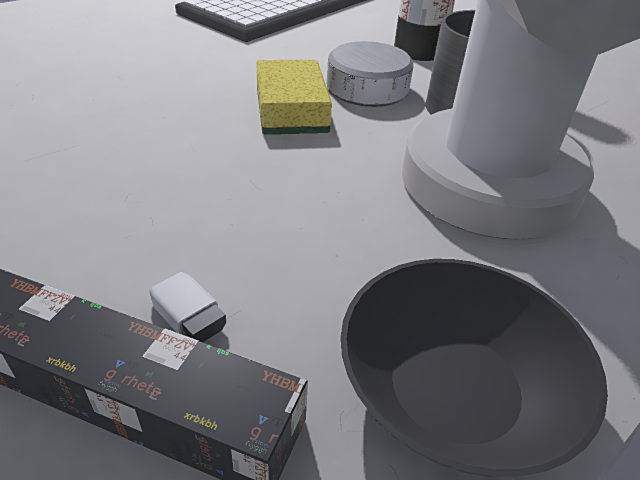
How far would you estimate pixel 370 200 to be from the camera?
0.401 m

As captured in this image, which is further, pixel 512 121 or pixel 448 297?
pixel 512 121

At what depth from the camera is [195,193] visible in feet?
1.302

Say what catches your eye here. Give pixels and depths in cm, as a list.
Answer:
- plug (188, 307): 29.5 cm
- bowl (473, 368): 28.5 cm

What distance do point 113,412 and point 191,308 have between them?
0.074 metres

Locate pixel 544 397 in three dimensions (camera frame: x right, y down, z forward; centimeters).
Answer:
(11.3, 7.9, 26.6)

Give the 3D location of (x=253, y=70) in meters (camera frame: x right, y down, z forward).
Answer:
(-0.071, -0.181, 0.565)

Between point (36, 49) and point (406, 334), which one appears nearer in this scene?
point (406, 334)

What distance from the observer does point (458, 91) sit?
37.7 centimetres

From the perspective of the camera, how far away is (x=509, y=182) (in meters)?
0.366

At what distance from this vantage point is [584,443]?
0.729 ft

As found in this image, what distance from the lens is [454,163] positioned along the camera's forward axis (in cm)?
38.1

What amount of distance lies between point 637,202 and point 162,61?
47.7 cm

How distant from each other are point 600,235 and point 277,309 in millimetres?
243

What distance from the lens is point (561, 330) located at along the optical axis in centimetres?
27.7

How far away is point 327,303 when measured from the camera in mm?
320

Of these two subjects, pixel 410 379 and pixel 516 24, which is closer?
pixel 410 379

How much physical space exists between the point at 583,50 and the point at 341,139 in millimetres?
215
